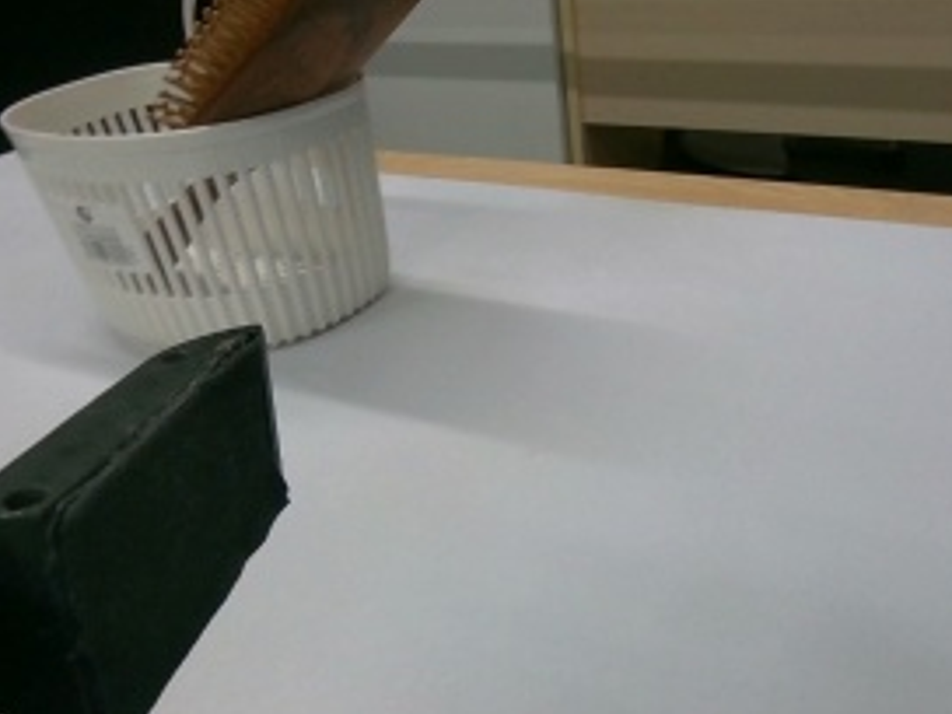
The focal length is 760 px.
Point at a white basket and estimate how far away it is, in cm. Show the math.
Location: (218, 222)
Endpoints: (56, 228), (374, 180)
Span in the image = √((374 − 56)² + (228 − 180)²) = 322 px
Real span ≈ 13.1 cm
Distance from the camera = focal length × real span ÷ span in the image = 760 × 13.1 ÷ 322 = 30.9 cm
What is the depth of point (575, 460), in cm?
25.6
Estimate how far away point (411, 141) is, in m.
1.74
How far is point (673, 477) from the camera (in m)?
0.24
